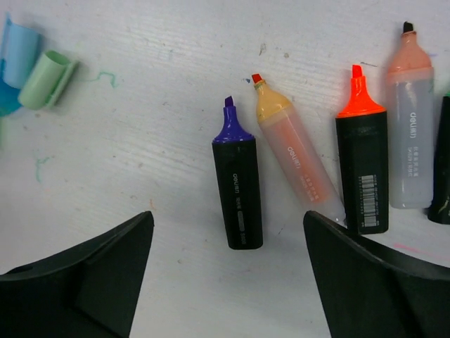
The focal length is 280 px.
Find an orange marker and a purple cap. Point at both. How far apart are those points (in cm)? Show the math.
Orange marker: pixel (361, 123), depth ≈ 15.0 cm
Purple cap: pixel (232, 133), depth ≈ 16.4 cm
Gap in the image plane ≈ 7.0 cm
Depth gap = 16.4 - 15.0 = 1.4 cm
Distance = √(gap in the image plane² + depth gap²) = √(7.0² + 1.4²) = 7.1 cm
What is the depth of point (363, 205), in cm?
16.2
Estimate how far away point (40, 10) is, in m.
0.187
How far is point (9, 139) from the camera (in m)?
0.212
